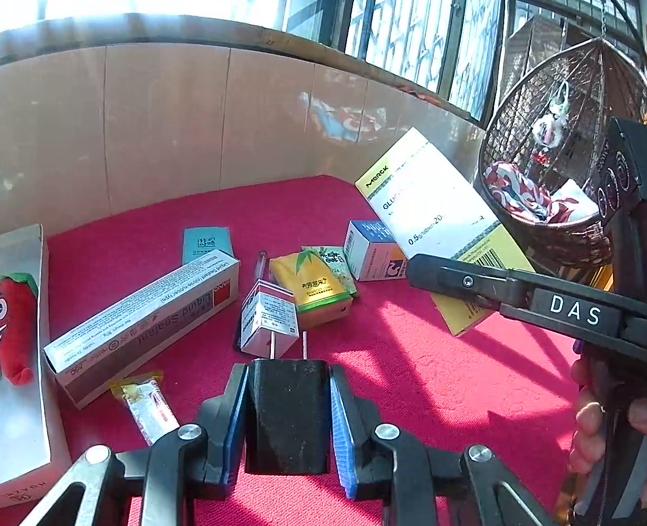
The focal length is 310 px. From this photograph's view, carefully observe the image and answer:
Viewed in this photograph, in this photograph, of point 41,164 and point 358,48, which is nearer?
point 41,164

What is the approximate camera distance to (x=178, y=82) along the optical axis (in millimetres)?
363

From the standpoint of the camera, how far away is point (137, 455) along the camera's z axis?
62 mm

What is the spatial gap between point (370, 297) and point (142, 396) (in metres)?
0.238

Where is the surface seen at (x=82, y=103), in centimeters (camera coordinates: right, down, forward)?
(-29.2, -21.4, 27.0)

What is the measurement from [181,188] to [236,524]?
461mm

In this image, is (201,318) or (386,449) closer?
(386,449)

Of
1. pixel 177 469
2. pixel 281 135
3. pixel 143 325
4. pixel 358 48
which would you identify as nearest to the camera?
pixel 177 469

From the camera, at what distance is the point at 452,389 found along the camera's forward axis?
23.7cm

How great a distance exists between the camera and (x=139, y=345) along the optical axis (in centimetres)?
18.6

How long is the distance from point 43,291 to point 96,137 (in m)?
0.232

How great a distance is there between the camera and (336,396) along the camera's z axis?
0.097 metres

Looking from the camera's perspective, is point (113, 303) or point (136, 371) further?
point (113, 303)

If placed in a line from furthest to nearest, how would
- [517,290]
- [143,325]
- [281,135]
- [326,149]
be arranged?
[326,149] > [281,135] > [143,325] > [517,290]

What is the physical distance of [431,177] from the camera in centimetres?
17.2

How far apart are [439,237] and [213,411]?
141 millimetres

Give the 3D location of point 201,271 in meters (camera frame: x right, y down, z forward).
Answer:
(-0.096, 0.006, 0.235)

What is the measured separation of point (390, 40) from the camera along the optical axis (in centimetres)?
100.8

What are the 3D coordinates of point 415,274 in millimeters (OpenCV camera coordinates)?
(50, 6, 165)

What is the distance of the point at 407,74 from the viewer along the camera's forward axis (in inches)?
47.47

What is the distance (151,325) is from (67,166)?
291 mm

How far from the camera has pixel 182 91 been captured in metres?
0.377

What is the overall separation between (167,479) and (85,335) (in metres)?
0.155
